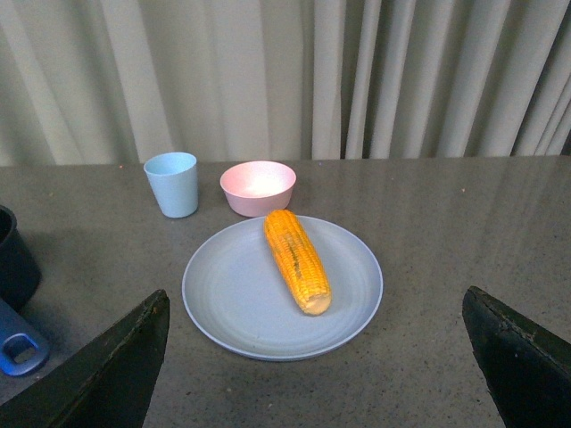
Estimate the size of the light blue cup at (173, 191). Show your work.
True span: about 10.0 cm
Edges: (168, 153), (177, 217)
Apparent span = sqrt((177 - 168)^2 + (217 - 153)^2) = 65 px
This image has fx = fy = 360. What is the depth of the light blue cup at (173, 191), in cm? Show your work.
Distance = focal length * true span / apparent span = 360 * 10.0 / 65 = 55.4 cm
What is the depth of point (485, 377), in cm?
9.0
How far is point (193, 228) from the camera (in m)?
0.52
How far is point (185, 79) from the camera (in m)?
0.64
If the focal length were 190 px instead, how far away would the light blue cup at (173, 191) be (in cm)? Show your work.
Distance = focal length * true span / apparent span = 190 * 10.0 / 65 = 29.2 cm
